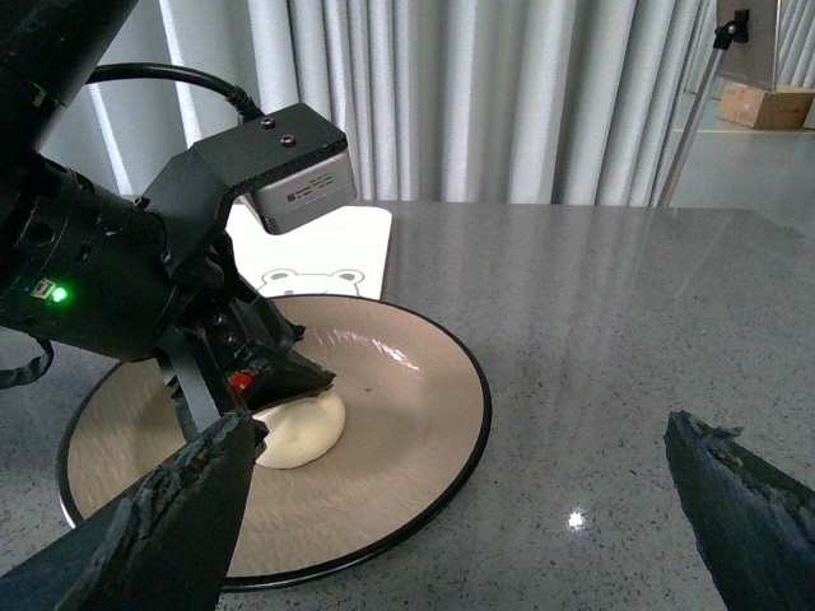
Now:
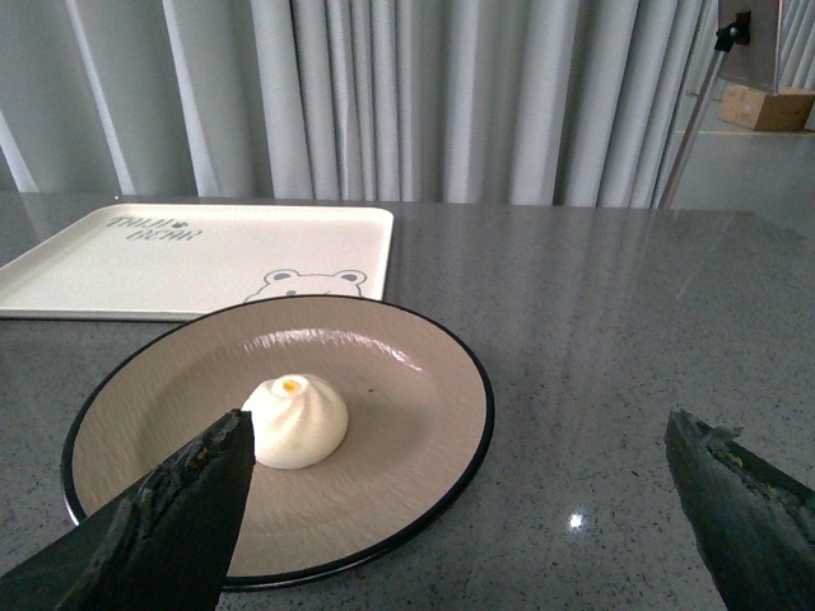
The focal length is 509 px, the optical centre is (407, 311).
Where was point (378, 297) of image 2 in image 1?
[376, 296]
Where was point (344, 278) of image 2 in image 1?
[342, 277]
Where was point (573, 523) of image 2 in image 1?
[571, 522]
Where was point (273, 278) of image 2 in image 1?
[270, 277]
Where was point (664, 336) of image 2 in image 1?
[662, 334]
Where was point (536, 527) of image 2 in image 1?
[534, 526]
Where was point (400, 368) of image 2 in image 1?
[397, 367]
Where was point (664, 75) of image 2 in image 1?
[662, 73]
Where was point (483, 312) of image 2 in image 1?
[481, 311]
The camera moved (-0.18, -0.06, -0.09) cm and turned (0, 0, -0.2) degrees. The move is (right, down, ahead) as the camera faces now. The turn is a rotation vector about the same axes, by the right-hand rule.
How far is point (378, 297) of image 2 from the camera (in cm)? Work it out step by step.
In image 1: (376, 296)
Lens distortion: small
Without the rotation = (376, 296) rotated by (0, 0, 0.2) degrees = (376, 296)
Parallax in x = 376 - 378 = -2 px, too small to triangulate
Estimated depth: about 46.2 cm
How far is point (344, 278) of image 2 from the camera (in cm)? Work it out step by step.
In image 1: (342, 277)
Lens distortion: small
Without the rotation = (342, 277) rotated by (0, 0, 0.2) degrees = (342, 277)
Parallax in x = 342 - 344 = -2 px, too small to triangulate
Estimated depth: about 50.3 cm
